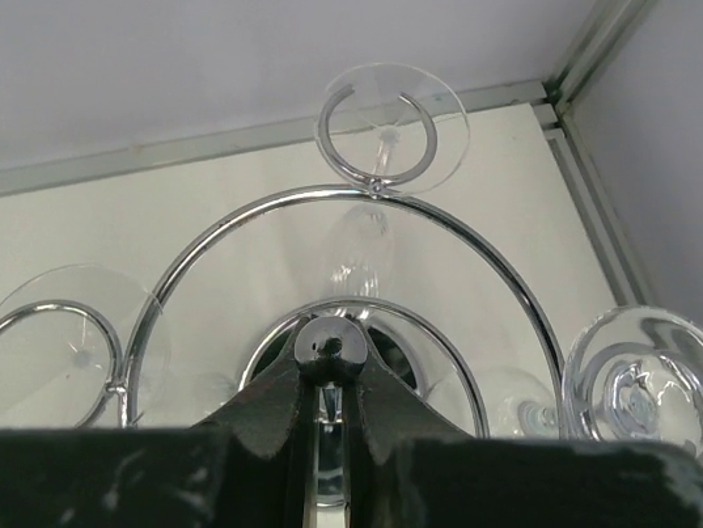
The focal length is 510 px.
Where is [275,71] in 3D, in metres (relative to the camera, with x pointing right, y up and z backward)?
(-0.063, 0.159, -0.420)

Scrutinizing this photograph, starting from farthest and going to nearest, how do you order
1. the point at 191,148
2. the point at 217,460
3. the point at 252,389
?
the point at 191,148
the point at 252,389
the point at 217,460

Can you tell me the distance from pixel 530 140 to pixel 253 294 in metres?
0.29

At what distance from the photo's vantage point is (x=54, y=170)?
439 mm

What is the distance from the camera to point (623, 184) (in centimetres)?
49.1

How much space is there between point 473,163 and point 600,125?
5.93 inches

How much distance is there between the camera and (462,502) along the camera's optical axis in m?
0.03

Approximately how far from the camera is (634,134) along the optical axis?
467 millimetres

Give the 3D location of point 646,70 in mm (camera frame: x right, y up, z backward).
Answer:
(254, 167, -438)

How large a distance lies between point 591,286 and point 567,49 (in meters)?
0.23

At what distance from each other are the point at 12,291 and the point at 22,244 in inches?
1.57

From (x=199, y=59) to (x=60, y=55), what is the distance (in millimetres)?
95

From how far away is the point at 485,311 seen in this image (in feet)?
1.37

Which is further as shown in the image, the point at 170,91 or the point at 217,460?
the point at 170,91

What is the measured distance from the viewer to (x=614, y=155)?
49.5cm

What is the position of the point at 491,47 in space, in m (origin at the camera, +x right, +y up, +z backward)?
(0.127, 0.196, -0.462)

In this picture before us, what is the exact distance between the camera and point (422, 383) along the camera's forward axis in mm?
384

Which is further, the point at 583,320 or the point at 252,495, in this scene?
the point at 583,320

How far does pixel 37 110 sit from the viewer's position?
393 millimetres

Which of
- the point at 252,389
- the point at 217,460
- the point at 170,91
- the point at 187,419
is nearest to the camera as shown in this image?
the point at 217,460

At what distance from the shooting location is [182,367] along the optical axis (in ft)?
1.26

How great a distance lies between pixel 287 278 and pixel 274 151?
11.9cm
